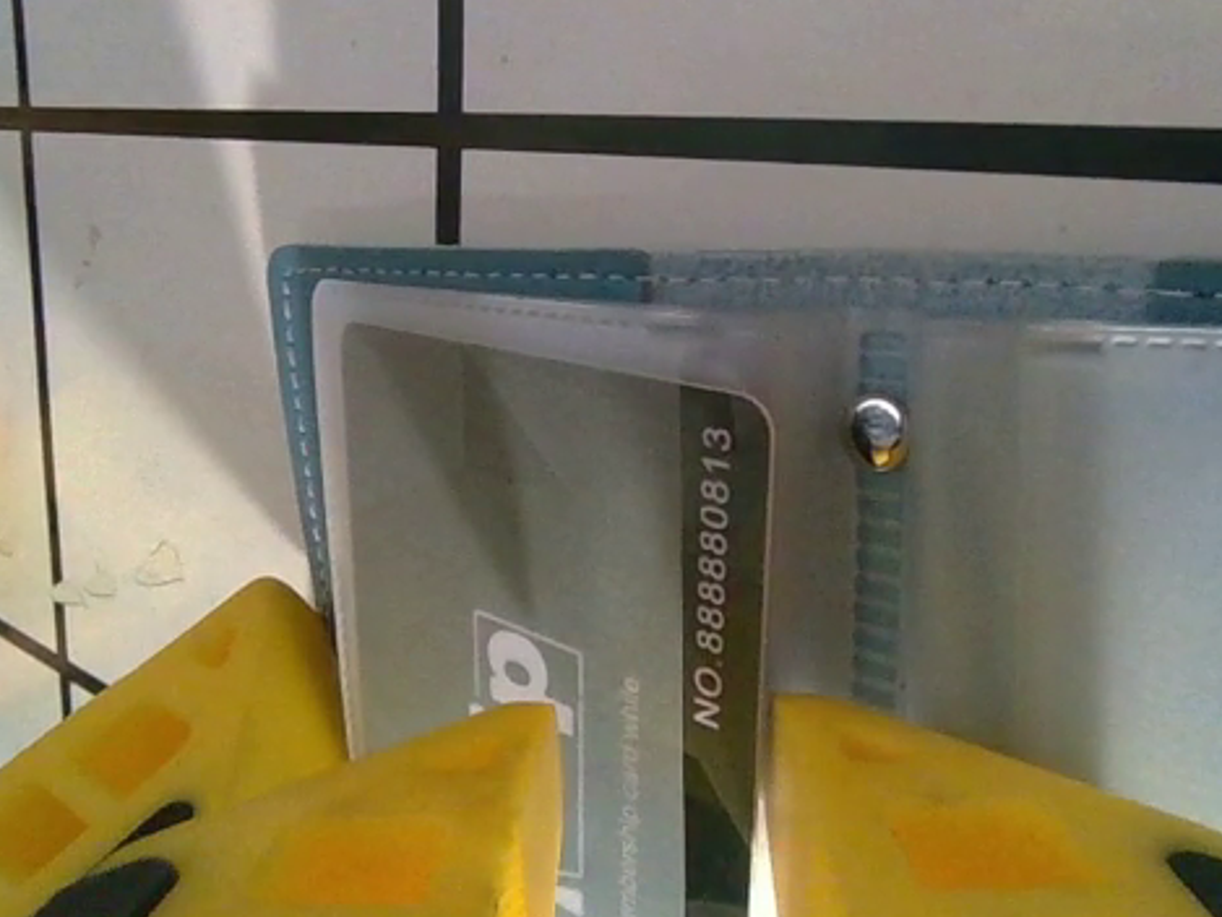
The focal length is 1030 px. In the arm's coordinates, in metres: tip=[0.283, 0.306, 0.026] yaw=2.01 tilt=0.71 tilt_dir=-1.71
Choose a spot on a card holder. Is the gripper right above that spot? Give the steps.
Card holder: at (1111, 519)
Spot straight below the gripper: (679, 739)
Gap right in the picture ~ 0.036 m
Gap up in the picture ~ 0.024 m
Picture right, in the arm's axes = (cos(yaw), sin(yaw)) = (cos(2.01), sin(2.01)) = (-0.425, 0.905)
Picture up, in the arm's axes = (-sin(yaw), cos(yaw)) = (-0.905, -0.425)
Move = gap right * picture right + gap up * picture up = 0.036 * (-0.425, 0.905) + 0.024 * (-0.905, -0.425) = (-0.037, 0.022) m
Goal = tip + move = (0.283, 0.306) + (-0.037, 0.022) = (0.246, 0.328) m
Distance to move = sqrt((-0.037)**2 + 0.022**2) = 0.043 m
Lined up (within 0.02 m)? 0.043 >= 0.02, so no
